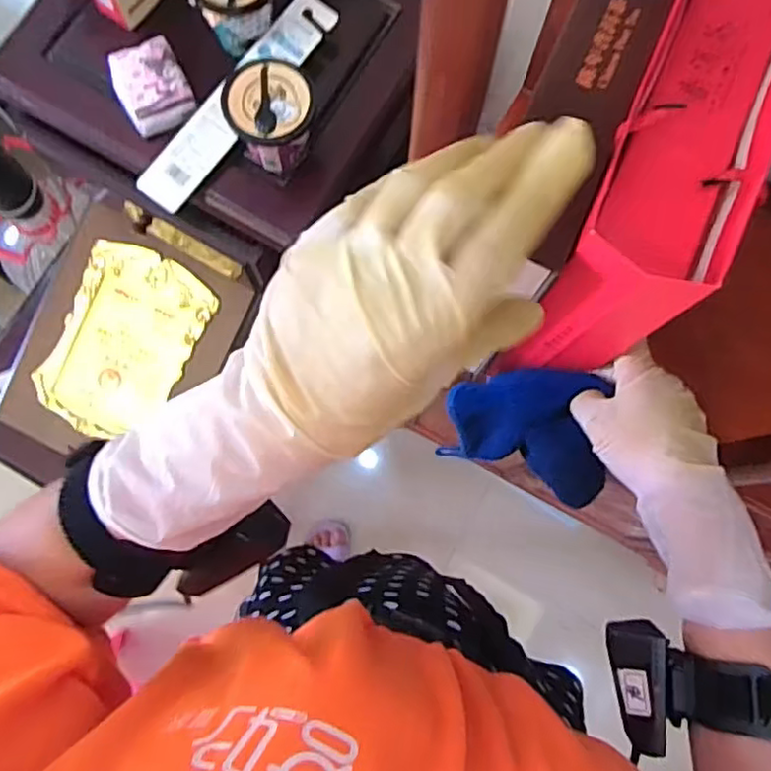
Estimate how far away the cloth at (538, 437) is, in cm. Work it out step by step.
Opposite edges: (436, 453), (595, 453)
Actual size ≈ 12.3 cm
Size in the image = 595 - 436 = 159 px
Focal length ≈ 650 px
Distance from the camera = focal length · actual size / size in the image = 650 · 12.3 / 159 = 50.3 cm
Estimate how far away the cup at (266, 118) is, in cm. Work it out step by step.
Opposite edges: (280, 60), (281, 178)
Actual size ≈ 9.7 cm
Size in the image = √((281 - 280)² + (178 - 60)²) = 118 px
Distance from the camera = focal length · actual size / size in the image = 650 · 9.7 / 118 = 53.4 cm
